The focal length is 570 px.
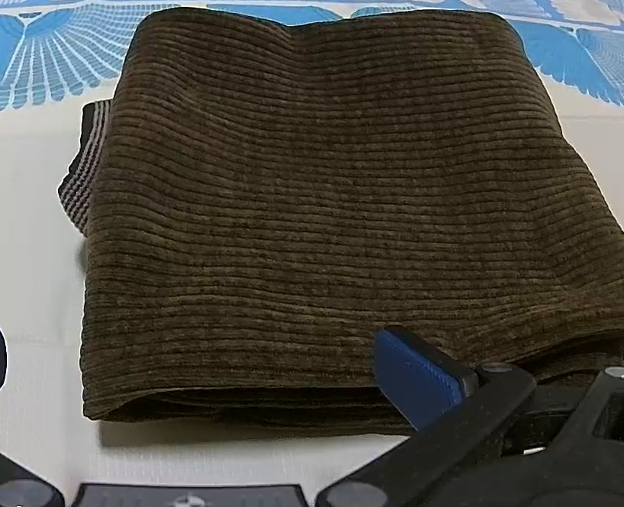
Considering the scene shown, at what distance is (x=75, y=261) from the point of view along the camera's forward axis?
293 mm

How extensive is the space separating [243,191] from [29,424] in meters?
0.154

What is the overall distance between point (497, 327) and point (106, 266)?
17.5cm

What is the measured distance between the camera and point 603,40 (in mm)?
612

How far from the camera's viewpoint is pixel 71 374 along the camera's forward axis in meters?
0.253

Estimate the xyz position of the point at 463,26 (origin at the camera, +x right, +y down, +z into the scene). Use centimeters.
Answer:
(11.1, -15.3, 36.6)

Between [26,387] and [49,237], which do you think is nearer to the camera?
[26,387]

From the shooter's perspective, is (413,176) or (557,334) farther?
(413,176)

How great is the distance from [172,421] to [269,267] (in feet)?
0.276

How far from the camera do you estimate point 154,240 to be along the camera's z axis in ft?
0.797

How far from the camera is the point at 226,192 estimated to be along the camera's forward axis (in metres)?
0.277

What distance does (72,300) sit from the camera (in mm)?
278

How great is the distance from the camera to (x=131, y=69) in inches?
11.73

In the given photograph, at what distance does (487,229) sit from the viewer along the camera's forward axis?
0.989 feet

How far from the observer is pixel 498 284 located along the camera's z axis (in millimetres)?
278

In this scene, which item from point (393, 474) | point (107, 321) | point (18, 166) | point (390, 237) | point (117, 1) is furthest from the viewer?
point (117, 1)

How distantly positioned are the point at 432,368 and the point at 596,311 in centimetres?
17.0

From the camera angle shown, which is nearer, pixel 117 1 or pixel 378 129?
pixel 378 129

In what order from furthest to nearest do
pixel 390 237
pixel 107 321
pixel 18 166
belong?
pixel 18 166, pixel 390 237, pixel 107 321

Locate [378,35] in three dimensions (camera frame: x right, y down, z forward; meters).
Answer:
(0.048, -0.141, 0.357)

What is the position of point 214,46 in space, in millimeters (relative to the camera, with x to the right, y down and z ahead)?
(-56, -125, 325)

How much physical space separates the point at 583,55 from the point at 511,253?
407 millimetres

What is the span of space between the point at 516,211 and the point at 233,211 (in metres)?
0.160
